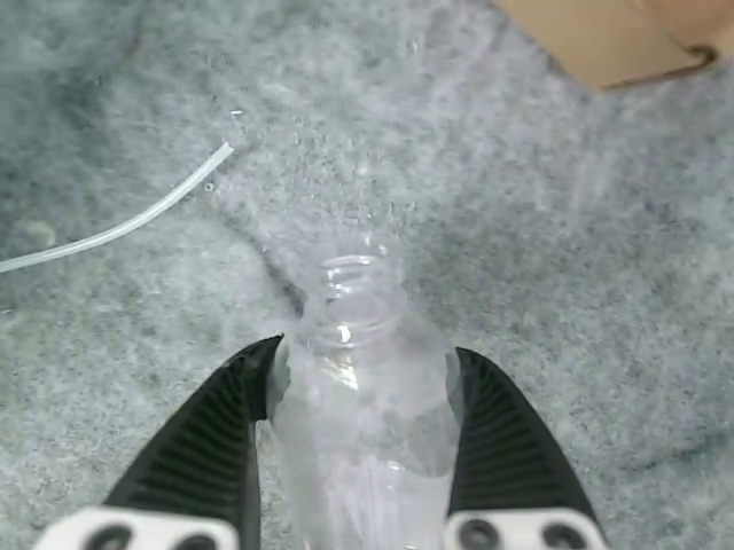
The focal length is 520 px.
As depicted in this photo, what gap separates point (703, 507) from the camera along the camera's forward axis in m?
0.194

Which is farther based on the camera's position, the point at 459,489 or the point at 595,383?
the point at 595,383

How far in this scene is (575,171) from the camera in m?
0.163

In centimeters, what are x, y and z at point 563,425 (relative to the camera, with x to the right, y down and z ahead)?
(6.7, 5.4, 18.6)

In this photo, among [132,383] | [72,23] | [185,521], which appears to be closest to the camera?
[185,521]

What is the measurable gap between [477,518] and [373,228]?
0.102 m

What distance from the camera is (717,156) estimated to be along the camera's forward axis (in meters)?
0.164

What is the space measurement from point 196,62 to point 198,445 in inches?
4.40

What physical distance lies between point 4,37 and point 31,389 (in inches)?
4.39

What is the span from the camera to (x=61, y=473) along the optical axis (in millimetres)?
184

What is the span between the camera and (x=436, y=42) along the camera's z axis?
152mm

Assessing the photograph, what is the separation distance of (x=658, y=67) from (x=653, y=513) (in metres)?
0.163

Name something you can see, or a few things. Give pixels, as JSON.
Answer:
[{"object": "clear bottle", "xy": [361, 391]}]

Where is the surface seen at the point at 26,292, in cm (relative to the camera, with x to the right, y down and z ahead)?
(-11.3, 0.5, 16.7)

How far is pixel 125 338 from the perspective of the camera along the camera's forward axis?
0.171 m

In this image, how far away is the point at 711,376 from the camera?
182 mm

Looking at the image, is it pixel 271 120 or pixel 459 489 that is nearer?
pixel 459 489

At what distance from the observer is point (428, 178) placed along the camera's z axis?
16.2 centimetres
